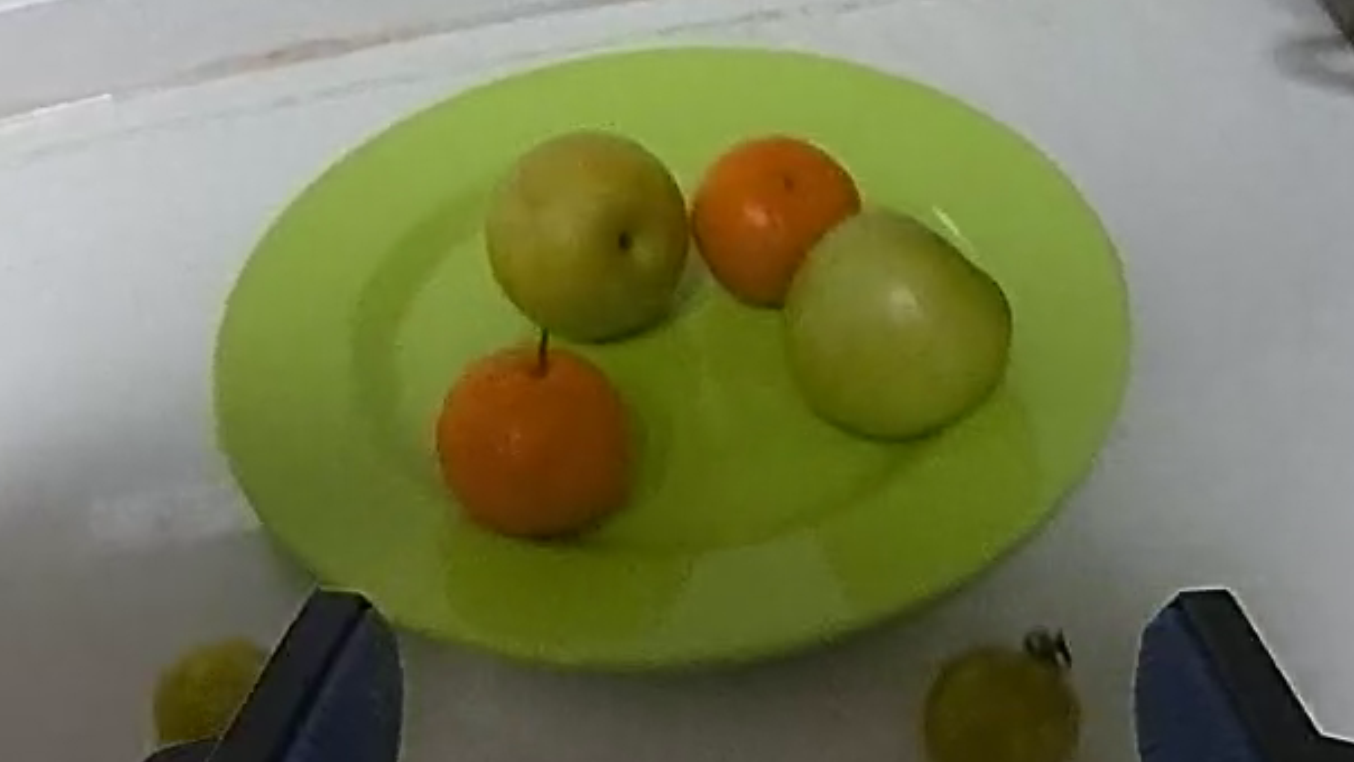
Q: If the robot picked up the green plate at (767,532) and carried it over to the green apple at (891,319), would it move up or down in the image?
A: up
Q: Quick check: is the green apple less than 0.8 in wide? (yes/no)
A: No.
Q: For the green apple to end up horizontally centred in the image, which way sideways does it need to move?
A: left
